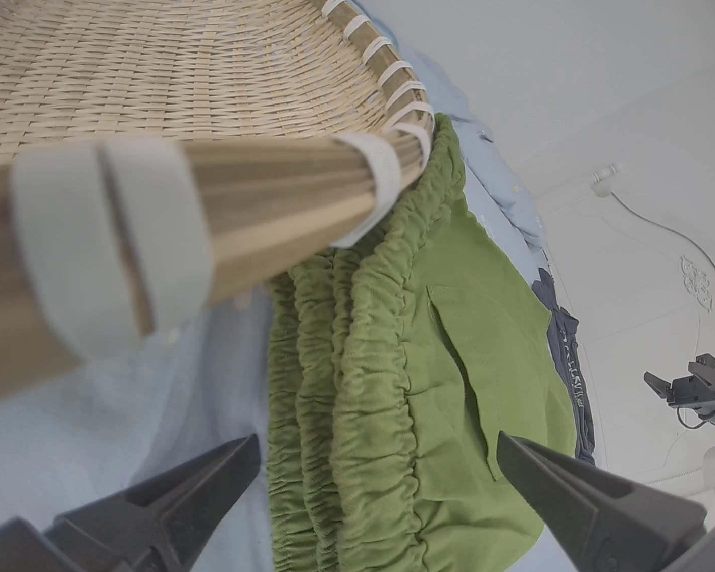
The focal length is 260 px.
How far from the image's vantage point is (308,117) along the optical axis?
11.4 centimetres

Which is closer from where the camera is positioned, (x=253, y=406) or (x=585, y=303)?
(x=253, y=406)

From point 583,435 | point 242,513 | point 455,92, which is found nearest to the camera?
point 242,513

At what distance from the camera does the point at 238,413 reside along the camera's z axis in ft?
0.24

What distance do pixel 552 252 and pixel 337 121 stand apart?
128.2cm

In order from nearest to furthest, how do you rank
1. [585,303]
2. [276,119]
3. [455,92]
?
[276,119] → [455,92] → [585,303]

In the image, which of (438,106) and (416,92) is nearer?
(416,92)

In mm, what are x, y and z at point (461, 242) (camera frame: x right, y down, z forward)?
(80, -35, 193)

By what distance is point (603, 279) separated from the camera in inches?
30.61

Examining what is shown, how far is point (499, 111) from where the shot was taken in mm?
1253

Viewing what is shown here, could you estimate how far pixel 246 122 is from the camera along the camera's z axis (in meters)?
0.11

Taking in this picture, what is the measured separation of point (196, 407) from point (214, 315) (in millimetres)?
29

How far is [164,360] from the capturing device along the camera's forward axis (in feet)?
0.21

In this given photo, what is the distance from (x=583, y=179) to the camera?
1.01 metres

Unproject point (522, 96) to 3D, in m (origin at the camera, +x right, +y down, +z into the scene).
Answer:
(0.909, -1.114, 1.150)

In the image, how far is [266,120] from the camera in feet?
0.37

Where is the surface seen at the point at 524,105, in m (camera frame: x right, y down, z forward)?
(0.944, -1.083, 1.187)

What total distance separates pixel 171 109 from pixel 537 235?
0.91m

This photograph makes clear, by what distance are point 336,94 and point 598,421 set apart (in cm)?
108.9

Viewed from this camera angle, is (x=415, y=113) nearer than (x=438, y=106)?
Yes

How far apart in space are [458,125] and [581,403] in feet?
2.42

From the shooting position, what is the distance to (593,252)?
85.0 cm

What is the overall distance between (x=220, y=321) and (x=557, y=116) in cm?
196.9
